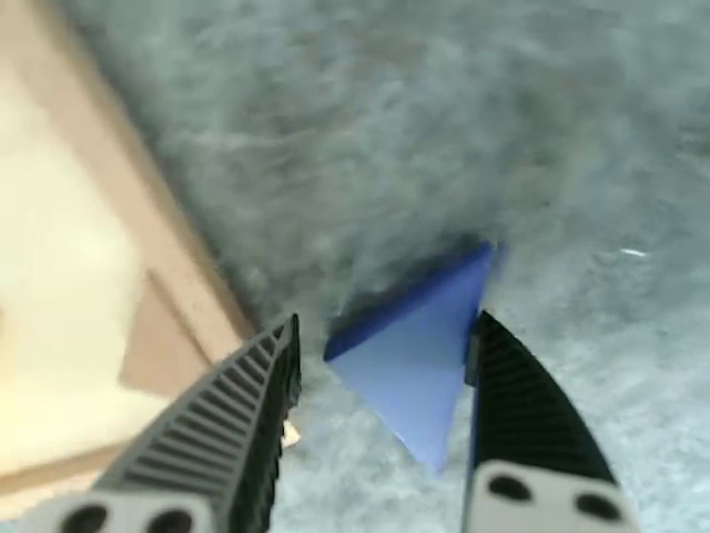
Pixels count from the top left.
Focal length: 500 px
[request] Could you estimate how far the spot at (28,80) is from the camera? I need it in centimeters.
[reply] Roughly 9.6 cm.
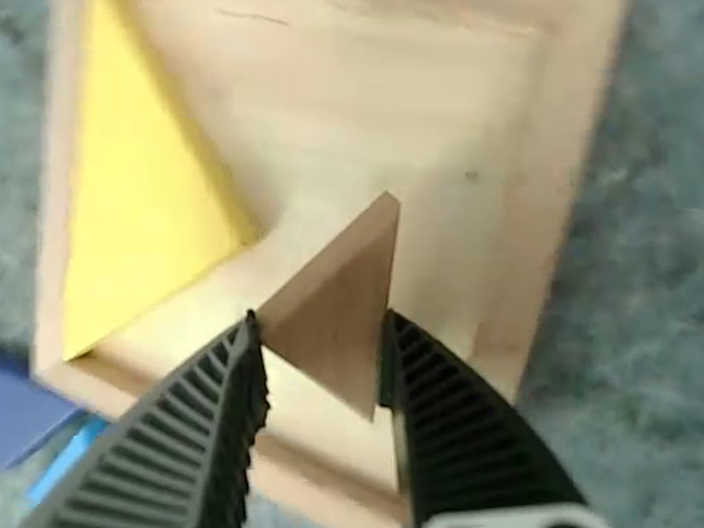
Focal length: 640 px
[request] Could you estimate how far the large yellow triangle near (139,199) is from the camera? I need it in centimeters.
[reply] Roughly 14.2 cm.
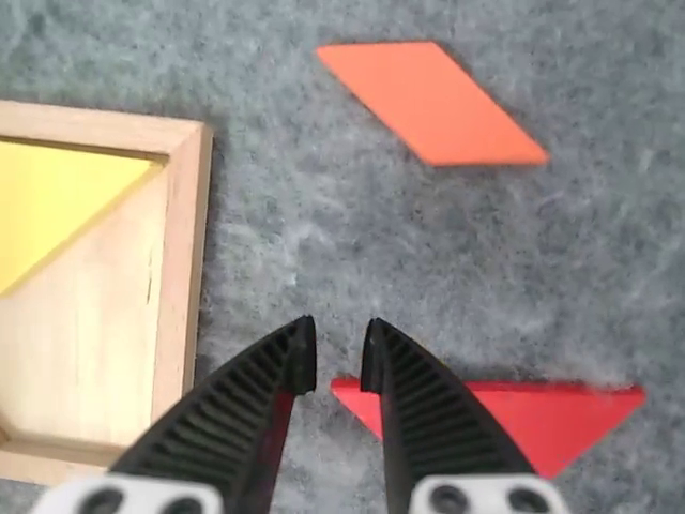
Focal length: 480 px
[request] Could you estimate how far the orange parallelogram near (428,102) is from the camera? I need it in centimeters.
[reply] Roughly 14.2 cm.
